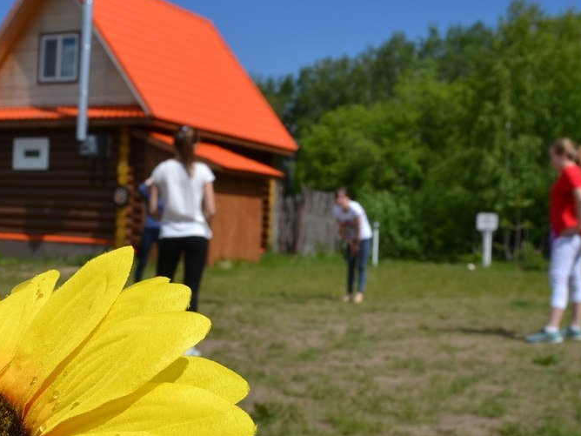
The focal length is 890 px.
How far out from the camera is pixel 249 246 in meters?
22.5

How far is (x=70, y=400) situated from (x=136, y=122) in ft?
61.0

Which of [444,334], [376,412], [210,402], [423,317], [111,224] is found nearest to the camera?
[210,402]

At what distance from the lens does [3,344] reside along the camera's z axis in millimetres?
578

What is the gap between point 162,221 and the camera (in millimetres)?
6817

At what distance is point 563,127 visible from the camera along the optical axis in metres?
33.9

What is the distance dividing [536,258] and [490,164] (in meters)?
5.86

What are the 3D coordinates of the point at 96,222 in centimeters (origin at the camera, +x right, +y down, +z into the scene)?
(-437, 10, 1975)

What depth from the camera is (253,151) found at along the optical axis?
77.4ft

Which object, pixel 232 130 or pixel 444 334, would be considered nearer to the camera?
pixel 444 334

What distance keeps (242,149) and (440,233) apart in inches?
450

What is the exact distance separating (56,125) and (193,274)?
46.1ft

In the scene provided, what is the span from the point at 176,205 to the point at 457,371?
107 inches

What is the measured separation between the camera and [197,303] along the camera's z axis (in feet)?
27.8

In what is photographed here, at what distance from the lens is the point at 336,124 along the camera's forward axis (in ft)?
182

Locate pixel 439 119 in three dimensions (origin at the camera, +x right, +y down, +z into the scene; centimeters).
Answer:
(821, -545, 5036)

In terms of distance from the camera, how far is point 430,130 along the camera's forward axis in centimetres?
5372

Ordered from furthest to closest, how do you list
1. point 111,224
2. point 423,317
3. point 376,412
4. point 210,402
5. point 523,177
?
point 523,177, point 111,224, point 423,317, point 376,412, point 210,402

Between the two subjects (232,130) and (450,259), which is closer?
(232,130)

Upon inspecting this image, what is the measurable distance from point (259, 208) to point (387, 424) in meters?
17.6

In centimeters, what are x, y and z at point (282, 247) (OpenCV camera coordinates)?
(-26, 90, 2720)

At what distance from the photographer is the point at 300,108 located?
235 feet

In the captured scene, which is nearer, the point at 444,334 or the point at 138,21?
the point at 444,334
